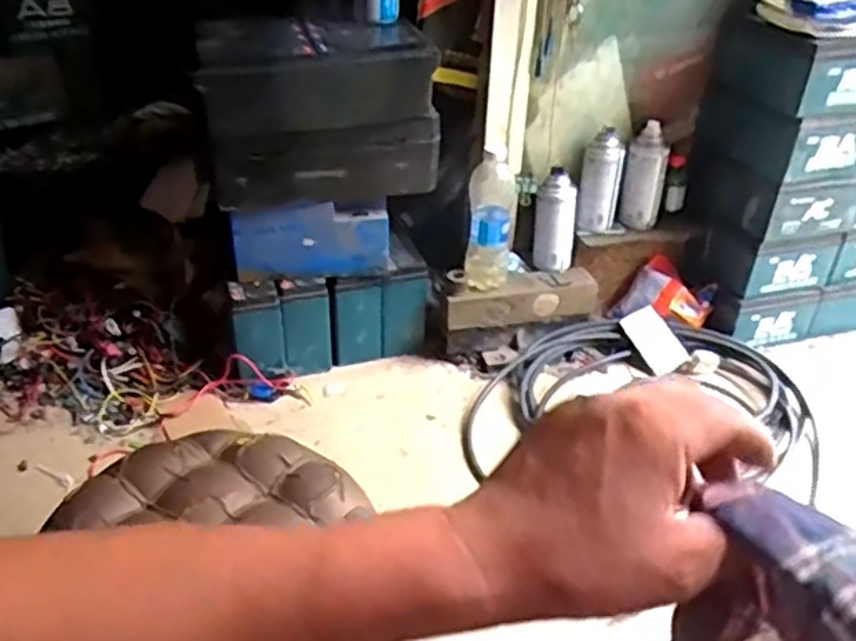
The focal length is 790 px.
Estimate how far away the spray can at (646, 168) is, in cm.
128.1
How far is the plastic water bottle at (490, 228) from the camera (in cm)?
121.4
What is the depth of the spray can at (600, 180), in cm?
125.1
